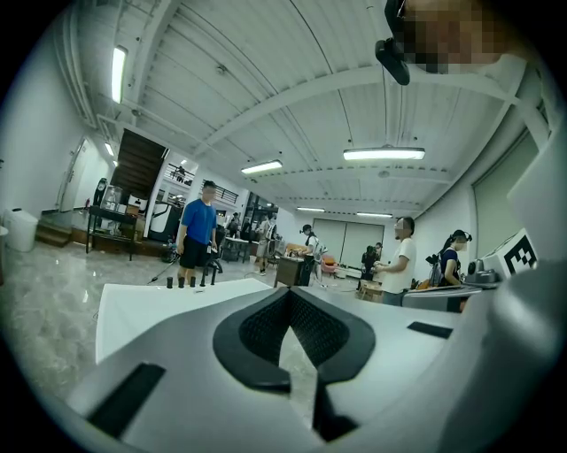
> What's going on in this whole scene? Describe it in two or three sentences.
The camera looks over a gripper with dark, textured fingers toward a white tabletop and a big indoor room with a shiny floor, a white ribbed ceiling and long light fixtures. Several people stand around the room, including a man in a blue shirt on the left and someone in a light top on the right. Part of another person's head, blurred out by pixelation, appears at the top right, and a black-and-white square marker is visible at the right side.
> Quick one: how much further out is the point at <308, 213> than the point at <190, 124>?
The depth offset of the point at <308, 213> relative to the point at <190, 124> is 393 cm.
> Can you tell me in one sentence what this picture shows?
A fisheye view past a gripper's black fingers shows a white table in a large, bright workspace where several people are standing around.
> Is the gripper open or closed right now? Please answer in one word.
Open
